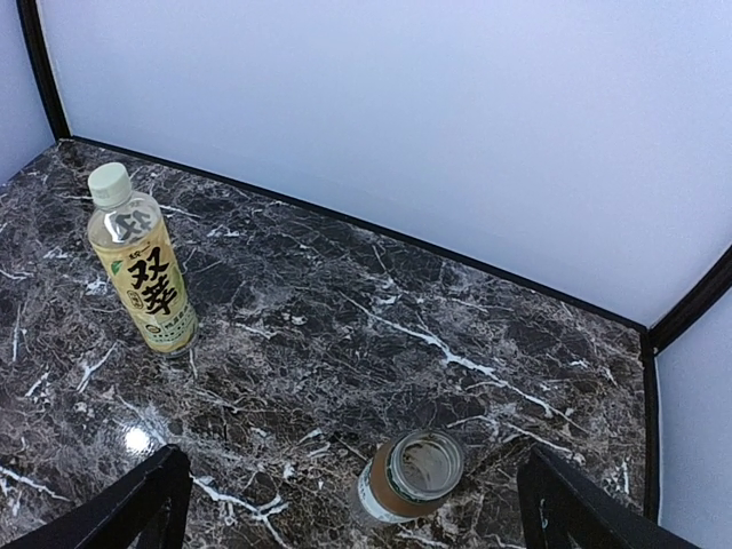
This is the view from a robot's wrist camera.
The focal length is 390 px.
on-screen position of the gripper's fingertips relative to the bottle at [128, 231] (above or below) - below
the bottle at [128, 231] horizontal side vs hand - left
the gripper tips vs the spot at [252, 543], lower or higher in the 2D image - higher
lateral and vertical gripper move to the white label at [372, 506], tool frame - right by 1.0 centimetres, down by 12.9 centimetres
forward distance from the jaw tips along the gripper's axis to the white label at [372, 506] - 6.7 centimetres
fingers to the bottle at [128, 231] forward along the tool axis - 17.5 centimetres
